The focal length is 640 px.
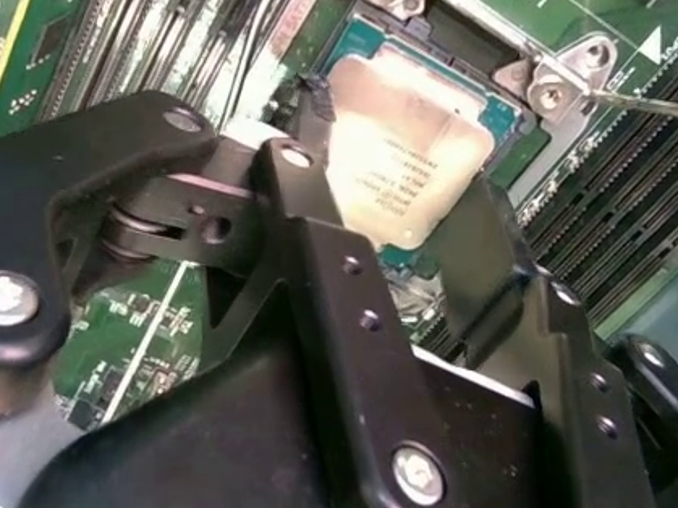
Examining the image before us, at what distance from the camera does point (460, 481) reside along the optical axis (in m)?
0.068

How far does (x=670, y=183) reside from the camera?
0.160 metres

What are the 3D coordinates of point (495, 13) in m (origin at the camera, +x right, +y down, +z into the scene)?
(0.035, -0.054, 0.140)

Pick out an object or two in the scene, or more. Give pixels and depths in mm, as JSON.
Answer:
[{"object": "cpu", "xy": [402, 159], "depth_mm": 154}]

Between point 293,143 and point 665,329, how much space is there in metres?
0.123

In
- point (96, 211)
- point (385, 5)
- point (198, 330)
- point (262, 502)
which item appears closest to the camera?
point (262, 502)

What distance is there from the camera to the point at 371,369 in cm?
7.5

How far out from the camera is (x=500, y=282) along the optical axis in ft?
0.407

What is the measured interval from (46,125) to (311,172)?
43mm

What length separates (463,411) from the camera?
8.8 cm

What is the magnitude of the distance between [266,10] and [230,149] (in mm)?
41

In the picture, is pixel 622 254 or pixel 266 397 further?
pixel 622 254

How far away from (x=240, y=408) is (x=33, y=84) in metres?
0.102

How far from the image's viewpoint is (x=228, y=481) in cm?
6.4

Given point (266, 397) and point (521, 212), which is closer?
point (266, 397)

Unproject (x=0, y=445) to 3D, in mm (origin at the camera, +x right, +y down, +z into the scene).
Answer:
(-33, 19, 63)

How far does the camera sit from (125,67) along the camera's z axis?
14.7 centimetres

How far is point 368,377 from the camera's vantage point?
0.241 feet
